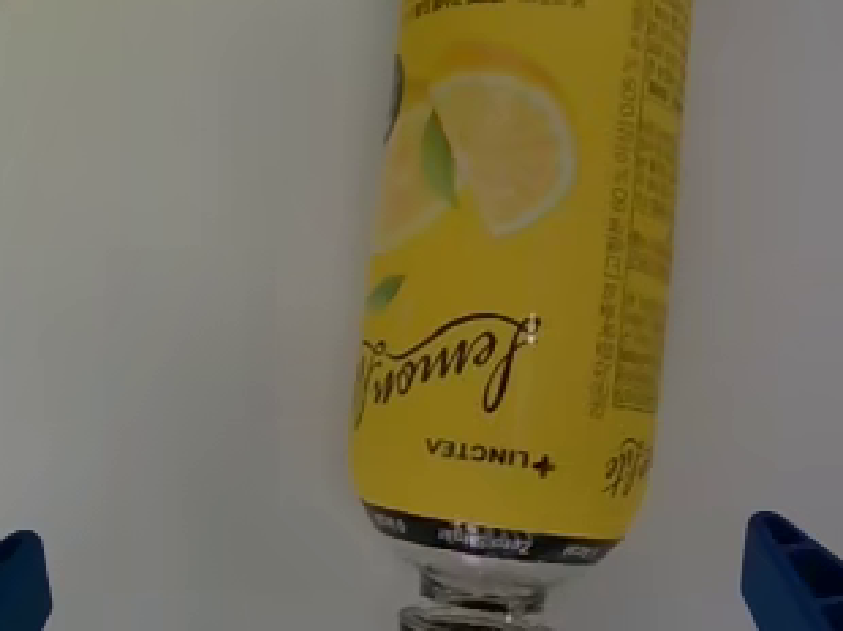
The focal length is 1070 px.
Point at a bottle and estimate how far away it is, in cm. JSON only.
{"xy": [509, 363], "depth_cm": 19.7}
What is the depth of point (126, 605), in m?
0.268
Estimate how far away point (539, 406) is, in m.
0.196
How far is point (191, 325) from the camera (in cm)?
27.7
